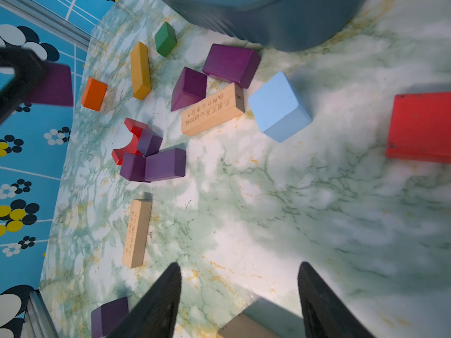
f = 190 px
Question: If the arm is centered on the purple cube seen at (232, 64) and needs to be centered on the red arch block seen at (134, 126), does it move left or right in the camera view?
Answer: left

Question: A caption banner slides in from one edge of the photo. From which edge, top or bottom, must it come to cover the red arch block seen at (134, 126) before the purple cube seen at (232, 64)?
Answer: bottom

Question: To slide the tan bar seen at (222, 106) until it touches the red arch block seen at (134, 126), which way, left or right, must the tan bar be pushed as seen in the image?
Answer: left

